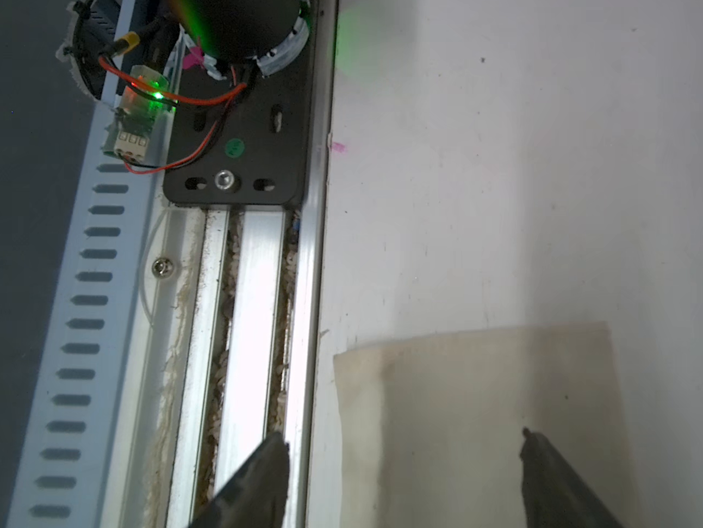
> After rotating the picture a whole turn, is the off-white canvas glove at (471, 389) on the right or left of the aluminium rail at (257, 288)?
right
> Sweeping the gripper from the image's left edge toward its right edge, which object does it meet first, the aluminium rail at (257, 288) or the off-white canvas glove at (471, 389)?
the aluminium rail
